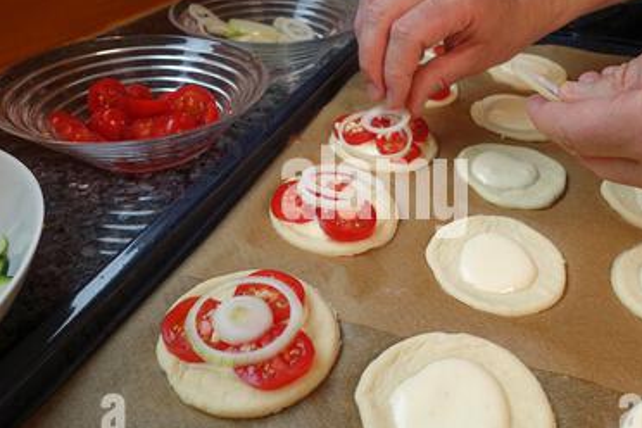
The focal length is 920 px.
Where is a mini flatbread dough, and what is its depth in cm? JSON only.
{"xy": [454, 347], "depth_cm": 50.2}
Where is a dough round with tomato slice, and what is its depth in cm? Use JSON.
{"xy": [240, 387], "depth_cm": 46.7}
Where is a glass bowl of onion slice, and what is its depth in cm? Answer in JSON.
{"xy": [268, 23], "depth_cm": 82.3}
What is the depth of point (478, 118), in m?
0.713
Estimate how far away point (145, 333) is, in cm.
49.2
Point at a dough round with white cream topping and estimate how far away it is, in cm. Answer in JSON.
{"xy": [442, 397], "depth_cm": 47.2}
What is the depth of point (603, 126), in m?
0.493
